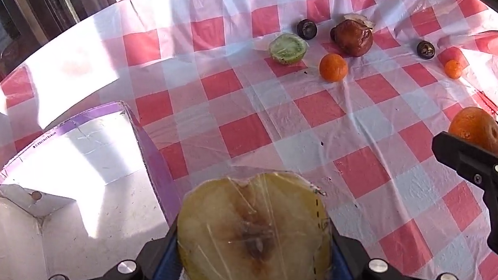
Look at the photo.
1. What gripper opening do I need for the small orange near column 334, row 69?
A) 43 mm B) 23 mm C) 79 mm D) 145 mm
A)
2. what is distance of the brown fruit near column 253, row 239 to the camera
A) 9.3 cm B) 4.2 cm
A)
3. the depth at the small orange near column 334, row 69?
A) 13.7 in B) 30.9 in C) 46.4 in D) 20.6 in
A)
